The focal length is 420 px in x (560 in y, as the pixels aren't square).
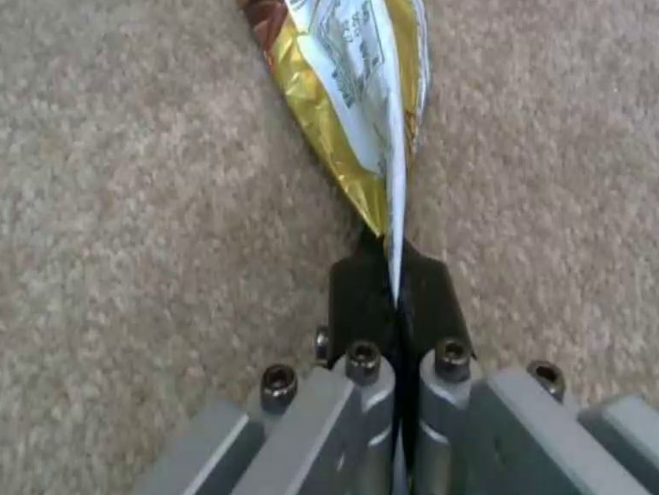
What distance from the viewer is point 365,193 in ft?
0.429

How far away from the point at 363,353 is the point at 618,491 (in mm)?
50

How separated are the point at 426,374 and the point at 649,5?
17.9 cm

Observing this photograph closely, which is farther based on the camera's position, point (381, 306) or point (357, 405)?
point (381, 306)

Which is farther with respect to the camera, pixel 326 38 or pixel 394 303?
pixel 326 38

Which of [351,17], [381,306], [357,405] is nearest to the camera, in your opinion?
[357,405]

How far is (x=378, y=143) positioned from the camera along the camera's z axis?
5.06 inches

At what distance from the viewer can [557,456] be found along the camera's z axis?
2.55 inches

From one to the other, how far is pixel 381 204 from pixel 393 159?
0.042 ft

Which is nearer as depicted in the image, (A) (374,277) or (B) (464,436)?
(B) (464,436)

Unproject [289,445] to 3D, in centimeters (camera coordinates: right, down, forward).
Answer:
(-0.7, 2.5, 7.2)

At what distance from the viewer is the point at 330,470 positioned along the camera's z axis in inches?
2.96

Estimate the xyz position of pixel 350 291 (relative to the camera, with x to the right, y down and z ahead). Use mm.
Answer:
(6, 9, 112)

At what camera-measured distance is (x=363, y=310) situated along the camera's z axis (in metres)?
0.107

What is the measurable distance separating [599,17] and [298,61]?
0.135 metres

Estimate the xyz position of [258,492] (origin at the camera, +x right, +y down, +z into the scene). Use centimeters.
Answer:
(-1.1, 2.8, 6.3)

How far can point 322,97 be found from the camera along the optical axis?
0.460ft

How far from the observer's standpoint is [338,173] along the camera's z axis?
13.5cm

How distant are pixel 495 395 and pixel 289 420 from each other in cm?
3.8

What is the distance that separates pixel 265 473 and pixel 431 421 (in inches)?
1.64

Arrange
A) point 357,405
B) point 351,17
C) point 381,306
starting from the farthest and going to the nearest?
1. point 351,17
2. point 381,306
3. point 357,405

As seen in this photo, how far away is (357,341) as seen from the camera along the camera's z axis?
0.095 meters

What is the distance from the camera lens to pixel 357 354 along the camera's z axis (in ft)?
0.309
